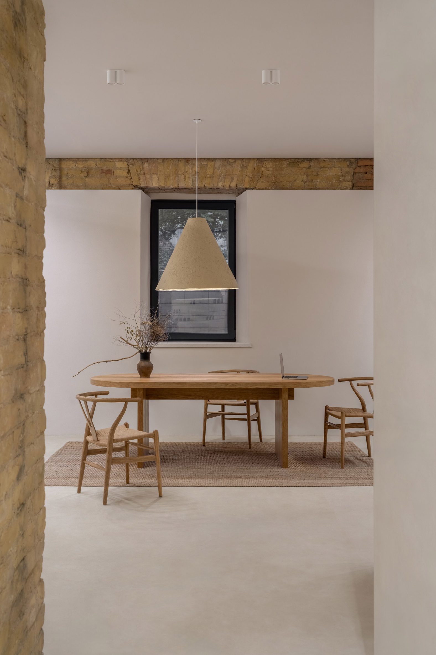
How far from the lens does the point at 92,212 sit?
19.5 ft

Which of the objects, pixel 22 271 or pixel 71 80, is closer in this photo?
pixel 22 271

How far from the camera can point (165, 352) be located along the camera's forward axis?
602cm

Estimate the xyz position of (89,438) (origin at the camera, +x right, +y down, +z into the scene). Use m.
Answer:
(-0.96, 0.83, 4.07)

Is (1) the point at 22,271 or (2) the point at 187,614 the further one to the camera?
(2) the point at 187,614

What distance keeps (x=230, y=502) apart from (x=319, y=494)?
71 cm

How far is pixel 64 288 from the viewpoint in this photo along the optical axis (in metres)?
5.97

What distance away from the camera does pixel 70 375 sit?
235 inches

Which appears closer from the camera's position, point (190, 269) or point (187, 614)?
point (187, 614)

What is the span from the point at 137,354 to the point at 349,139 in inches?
125

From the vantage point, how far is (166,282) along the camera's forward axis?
15.6ft

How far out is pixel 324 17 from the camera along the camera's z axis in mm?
3154

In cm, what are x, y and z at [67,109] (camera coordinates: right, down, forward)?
(-126, -183, 457)

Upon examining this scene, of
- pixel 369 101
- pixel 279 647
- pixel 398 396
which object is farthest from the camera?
pixel 369 101

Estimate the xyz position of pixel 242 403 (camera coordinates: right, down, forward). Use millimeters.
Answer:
(240, 748, 5340)

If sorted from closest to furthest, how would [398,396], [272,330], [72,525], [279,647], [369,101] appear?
[398,396]
[279,647]
[72,525]
[369,101]
[272,330]

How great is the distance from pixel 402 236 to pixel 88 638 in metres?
1.96

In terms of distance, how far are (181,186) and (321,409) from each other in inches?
115

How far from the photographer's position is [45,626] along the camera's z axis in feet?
7.51

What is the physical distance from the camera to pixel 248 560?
295 cm

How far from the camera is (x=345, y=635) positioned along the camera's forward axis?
2.23 m

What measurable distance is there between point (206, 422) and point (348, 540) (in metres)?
2.53

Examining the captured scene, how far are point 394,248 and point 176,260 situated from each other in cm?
320
